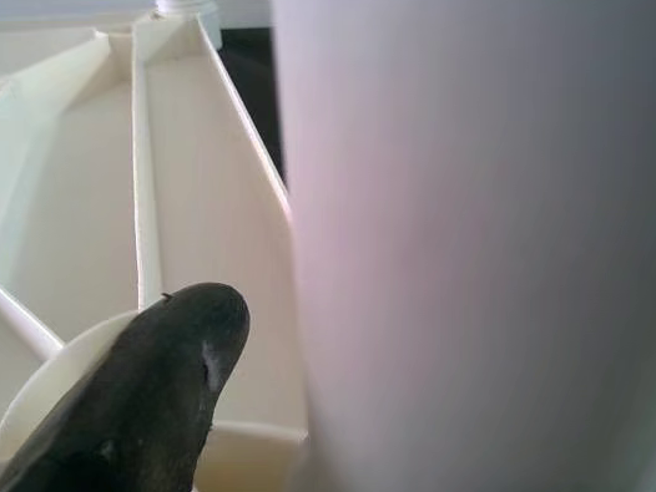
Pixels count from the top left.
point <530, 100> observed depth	69 mm
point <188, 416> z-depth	70 mm
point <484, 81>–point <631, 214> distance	28 mm
